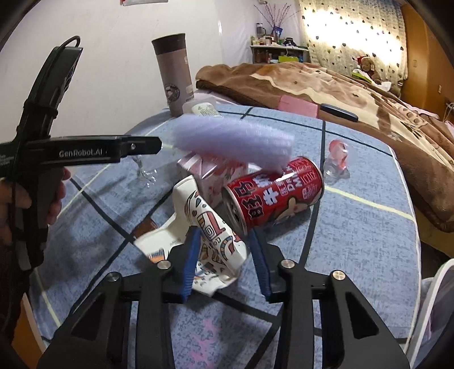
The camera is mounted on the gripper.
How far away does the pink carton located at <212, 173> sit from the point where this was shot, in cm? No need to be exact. 15
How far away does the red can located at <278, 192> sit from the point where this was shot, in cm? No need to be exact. 13
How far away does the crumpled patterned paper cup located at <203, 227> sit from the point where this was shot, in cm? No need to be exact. 11
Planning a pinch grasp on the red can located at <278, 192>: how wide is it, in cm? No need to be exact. 4
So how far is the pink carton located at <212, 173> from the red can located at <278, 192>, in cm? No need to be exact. 6
